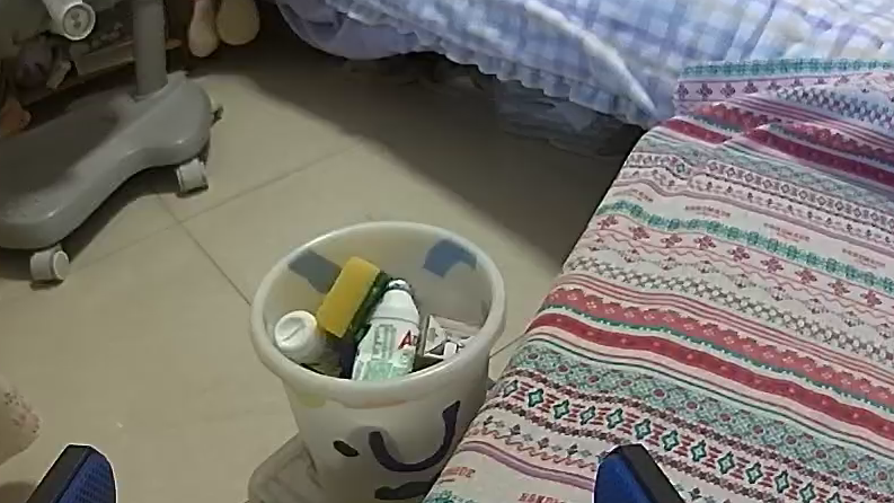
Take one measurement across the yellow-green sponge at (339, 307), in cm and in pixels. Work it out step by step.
Physical span ≈ 6.6 cm
Endpoints: (324, 334), (368, 260)
Span in the image = √((368 − 324)² + (334 − 260)²) = 86 px
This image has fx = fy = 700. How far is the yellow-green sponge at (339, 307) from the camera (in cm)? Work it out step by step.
Depth = focal length × physical span ÷ span in the image = 700 × 6.6 ÷ 86 = 53.7 cm
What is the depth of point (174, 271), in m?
1.108
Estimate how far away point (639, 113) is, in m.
0.809
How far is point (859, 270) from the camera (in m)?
0.443
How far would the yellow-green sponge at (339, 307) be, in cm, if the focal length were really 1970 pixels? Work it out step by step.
Depth = focal length × physical span ÷ span in the image = 1970 × 6.6 ÷ 86 = 151.2 cm
